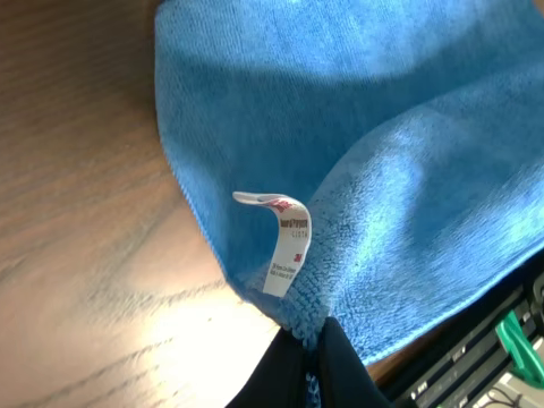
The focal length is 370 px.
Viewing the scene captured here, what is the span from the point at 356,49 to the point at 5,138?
0.19m

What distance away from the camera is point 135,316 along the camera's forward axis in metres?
0.21

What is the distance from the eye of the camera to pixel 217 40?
200 mm

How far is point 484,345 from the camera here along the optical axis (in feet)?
0.89

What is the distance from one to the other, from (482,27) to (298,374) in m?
0.28

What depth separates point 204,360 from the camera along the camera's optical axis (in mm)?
226

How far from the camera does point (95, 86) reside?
195 millimetres

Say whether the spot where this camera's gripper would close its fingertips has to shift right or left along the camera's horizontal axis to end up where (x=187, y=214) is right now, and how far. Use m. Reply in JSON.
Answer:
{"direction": "left", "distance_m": 0.056}

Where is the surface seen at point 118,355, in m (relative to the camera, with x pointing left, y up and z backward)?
(0.084, -0.084, -0.211)

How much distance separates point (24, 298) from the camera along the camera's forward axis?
195 mm

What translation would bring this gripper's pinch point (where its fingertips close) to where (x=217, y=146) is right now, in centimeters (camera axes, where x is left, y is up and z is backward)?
(3.7, 6.4, -10.6)

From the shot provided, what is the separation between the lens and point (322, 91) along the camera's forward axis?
218mm

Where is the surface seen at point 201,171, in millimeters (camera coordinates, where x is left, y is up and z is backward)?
(37, 17, -199)

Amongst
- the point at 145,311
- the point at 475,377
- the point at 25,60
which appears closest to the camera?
the point at 25,60

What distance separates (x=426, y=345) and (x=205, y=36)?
262 mm

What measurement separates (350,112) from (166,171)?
0.11 meters

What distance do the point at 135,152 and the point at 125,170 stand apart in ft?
0.04

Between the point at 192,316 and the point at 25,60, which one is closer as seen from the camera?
the point at 25,60

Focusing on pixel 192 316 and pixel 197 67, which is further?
pixel 192 316

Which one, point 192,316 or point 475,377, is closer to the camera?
point 192,316

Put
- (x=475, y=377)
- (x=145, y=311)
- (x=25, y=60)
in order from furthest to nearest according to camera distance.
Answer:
(x=475, y=377) > (x=145, y=311) > (x=25, y=60)

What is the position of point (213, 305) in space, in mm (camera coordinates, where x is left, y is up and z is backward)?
(34, -61, -224)

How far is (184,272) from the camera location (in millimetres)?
217

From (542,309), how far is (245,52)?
11.76 inches

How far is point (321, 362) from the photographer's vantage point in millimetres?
71

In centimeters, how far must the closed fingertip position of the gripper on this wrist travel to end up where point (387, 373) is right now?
21.0

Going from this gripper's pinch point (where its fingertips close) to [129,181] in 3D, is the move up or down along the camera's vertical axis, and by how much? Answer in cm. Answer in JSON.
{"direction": "up", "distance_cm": 4.6}
